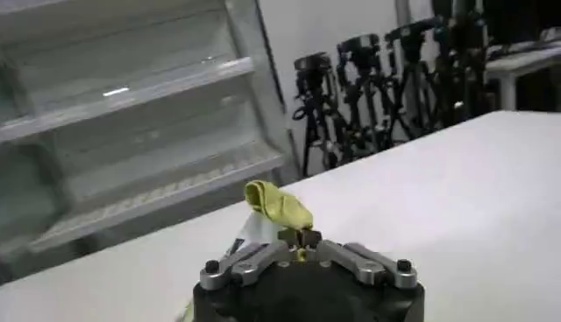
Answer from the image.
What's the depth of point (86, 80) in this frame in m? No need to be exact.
1.2
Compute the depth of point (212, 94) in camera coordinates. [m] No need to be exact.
1.3
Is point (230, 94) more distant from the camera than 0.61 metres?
yes
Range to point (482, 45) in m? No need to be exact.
1.3
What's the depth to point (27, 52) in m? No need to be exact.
1.1
